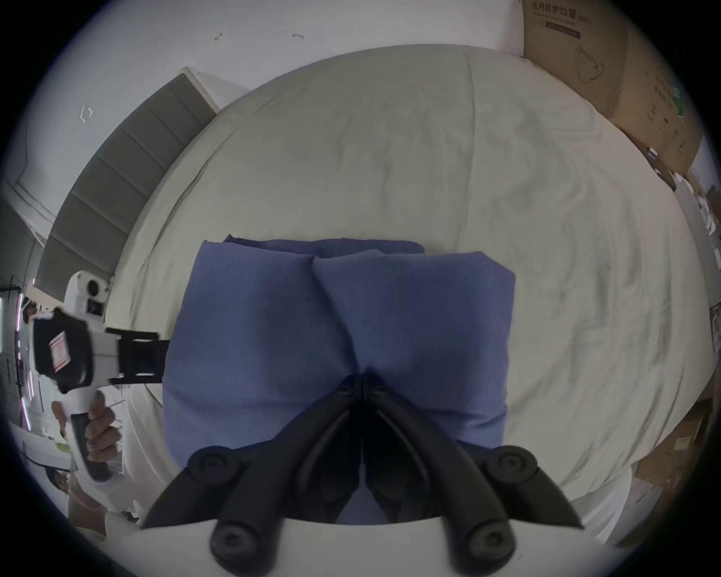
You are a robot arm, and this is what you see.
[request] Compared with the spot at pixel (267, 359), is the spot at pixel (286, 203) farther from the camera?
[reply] Yes
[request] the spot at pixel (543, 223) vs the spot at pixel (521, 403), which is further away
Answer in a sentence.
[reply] The spot at pixel (543, 223) is the more distant one.
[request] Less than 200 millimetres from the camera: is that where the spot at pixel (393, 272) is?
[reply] Yes
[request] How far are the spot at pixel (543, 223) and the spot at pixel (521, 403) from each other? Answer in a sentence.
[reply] It's about 127 millimetres.
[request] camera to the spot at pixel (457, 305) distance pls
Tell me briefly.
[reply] Looks like 109 millimetres.
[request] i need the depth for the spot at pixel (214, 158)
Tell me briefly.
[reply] 320 millimetres or so.
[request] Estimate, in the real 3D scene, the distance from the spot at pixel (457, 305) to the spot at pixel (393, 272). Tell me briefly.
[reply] roughly 41 millimetres
